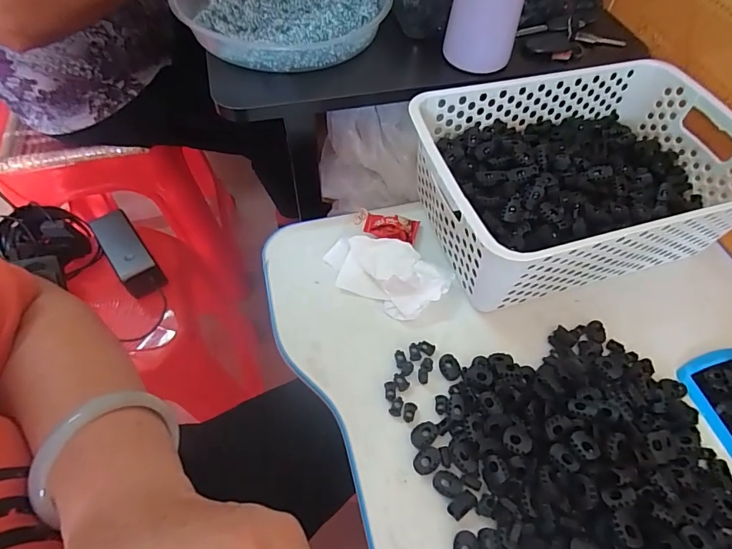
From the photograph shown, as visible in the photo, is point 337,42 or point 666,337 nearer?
point 666,337

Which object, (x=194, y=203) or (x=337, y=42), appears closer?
(x=337, y=42)

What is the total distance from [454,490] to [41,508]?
0.815ft

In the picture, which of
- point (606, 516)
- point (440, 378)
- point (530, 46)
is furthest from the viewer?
point (530, 46)

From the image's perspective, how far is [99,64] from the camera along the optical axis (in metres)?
0.680

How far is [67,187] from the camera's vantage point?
34.14 inches

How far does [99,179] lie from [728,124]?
3.233ft

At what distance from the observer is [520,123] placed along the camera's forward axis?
0.482m

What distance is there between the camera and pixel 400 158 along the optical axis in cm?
49.9

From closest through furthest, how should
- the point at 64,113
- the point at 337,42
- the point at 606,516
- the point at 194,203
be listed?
the point at 606,516, the point at 337,42, the point at 64,113, the point at 194,203

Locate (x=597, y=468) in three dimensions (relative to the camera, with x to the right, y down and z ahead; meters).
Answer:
(0.164, 0.137, 0.302)

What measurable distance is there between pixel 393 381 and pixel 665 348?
0.263 metres

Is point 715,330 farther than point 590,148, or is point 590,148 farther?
point 590,148

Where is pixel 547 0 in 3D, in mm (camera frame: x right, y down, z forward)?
(222, -333, 523)

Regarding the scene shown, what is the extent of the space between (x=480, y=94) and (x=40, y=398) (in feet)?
1.422

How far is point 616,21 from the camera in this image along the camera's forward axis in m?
0.550

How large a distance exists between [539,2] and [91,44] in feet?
2.069

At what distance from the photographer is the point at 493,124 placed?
1.540 feet

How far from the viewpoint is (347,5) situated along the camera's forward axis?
50.4 centimetres

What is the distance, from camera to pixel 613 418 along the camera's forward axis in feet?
1.055

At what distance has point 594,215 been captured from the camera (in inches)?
15.02

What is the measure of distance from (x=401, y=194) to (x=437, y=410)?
259 mm

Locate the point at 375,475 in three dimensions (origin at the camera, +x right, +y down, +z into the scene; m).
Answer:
(0.008, 0.154, 0.335)
